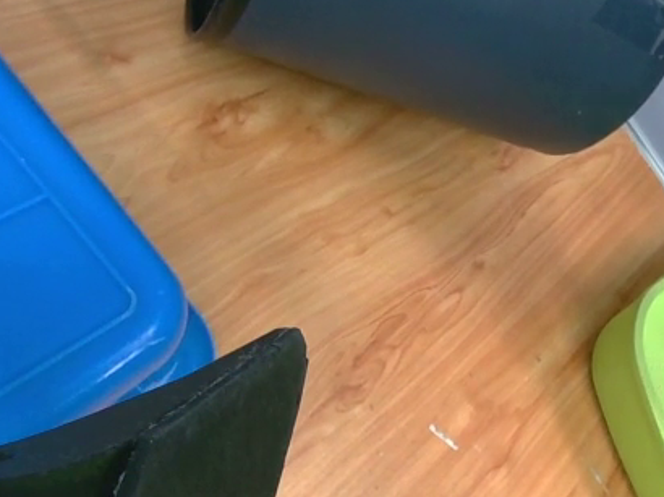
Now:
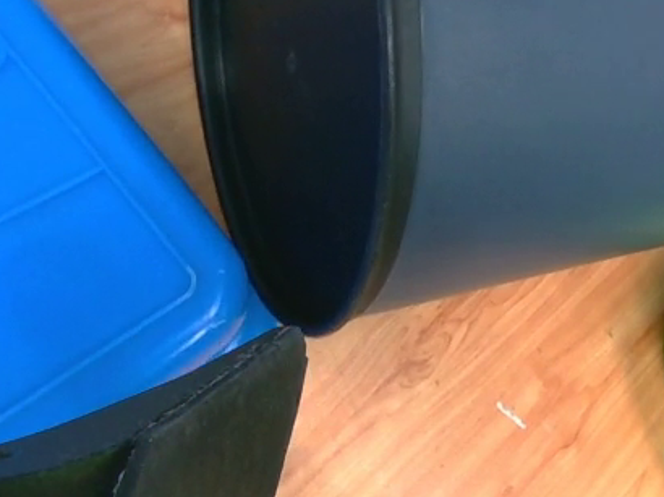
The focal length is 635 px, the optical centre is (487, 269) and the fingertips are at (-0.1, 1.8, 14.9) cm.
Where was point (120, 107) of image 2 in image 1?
[63, 139]
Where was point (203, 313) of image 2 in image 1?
[142, 331]
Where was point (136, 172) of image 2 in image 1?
[79, 199]
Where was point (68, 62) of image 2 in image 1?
[13, 96]
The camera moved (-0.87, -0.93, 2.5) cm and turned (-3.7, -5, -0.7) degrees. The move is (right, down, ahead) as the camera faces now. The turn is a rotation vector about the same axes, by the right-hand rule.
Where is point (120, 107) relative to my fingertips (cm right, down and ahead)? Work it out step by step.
In image 1: (63, 139)
Lens distortion: too large to triangulate
Depth by eye ≈ 22.8 cm
Right of the camera ≈ -13.4 cm
Down from the camera ≈ -5.9 cm
From the fingertips = (right, down, depth) - fingertips = (-13.4, -5.9, 22.8) - (-0.1, 1.8, 14.9) = (-13.3, -7.7, 7.9) cm
Would the fingertips close on that exact spot? no
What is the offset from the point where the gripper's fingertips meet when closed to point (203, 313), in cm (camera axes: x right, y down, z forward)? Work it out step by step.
In image 1: (142, 331)
Lens distortion: small
Corrected for the turn = (142, 331) rotated by (3.7, 5, 0.7) degrees = (211, 284)
Parallax in y = 284 - 313 = -29 px
Pixels from centre = 284 - 269 = 15 px
Depth = (focal length × move down - pixels from centre × move ahead) / parallax = (635 × (-0.93) - 15 × 2.5) / (-29) = (-590.55 - 37.5) / (-29) = -628.05 / (-29) = 21.7 cm
Right of the camera = (x - centre x) × depth / focal length = (203 - 487) × 21.7 / 635 = -9.7 cm
Down from the camera = (y - centre y) × depth / focal length = (313 - 269) × 21.7 / 635 = 1.5 cm
From the fingertips = (right, down, depth) - fingertips = (-9.7, 1.5, 21.7) - (-0.1, 1.8, 14.9) = (-9.6, -0.3, 6.8) cm
Would the fingertips close on that exact spot? no
